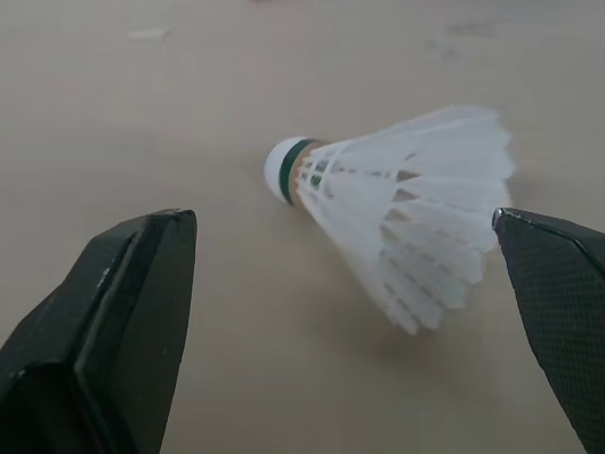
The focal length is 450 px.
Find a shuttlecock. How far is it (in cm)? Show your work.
Location: (405, 196)
Edges: (342, 251), (493, 110)
Size in the image = sqrt((493 - 342)**2 + (251 - 110)**2) = 207 px
True size ~ 6.1 cm
Distance = focal length * true size / size in the image = 450 * 6.1 / 207 = 13.3 cm
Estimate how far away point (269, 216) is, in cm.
16.6
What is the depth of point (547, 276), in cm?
8.0
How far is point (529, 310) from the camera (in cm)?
8.7
